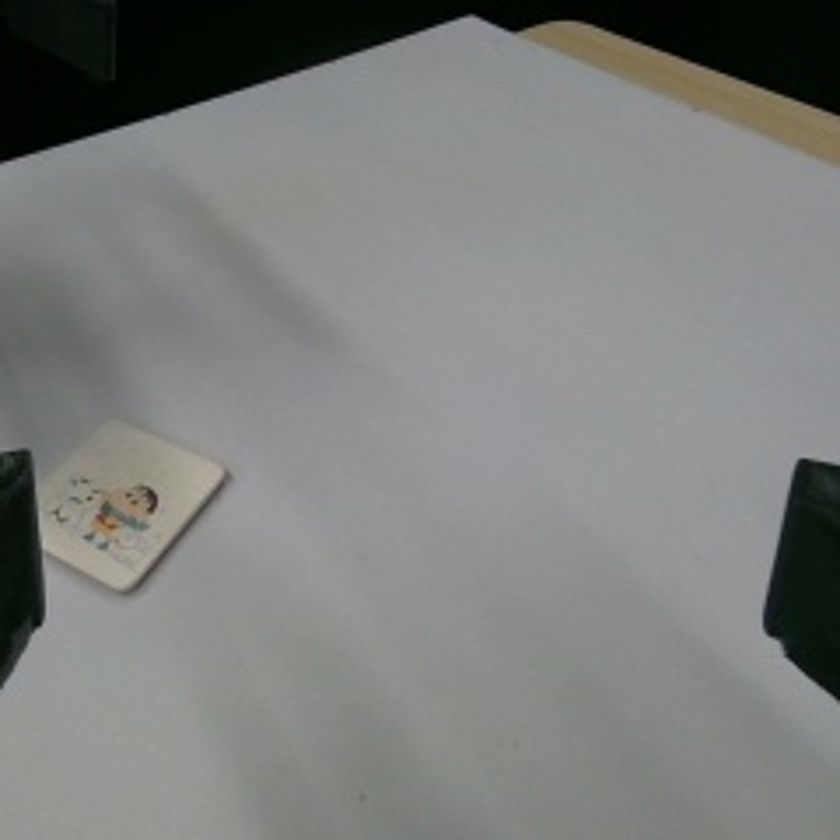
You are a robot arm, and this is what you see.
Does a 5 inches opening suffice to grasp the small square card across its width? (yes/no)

Yes.

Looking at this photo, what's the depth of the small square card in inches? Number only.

10.7

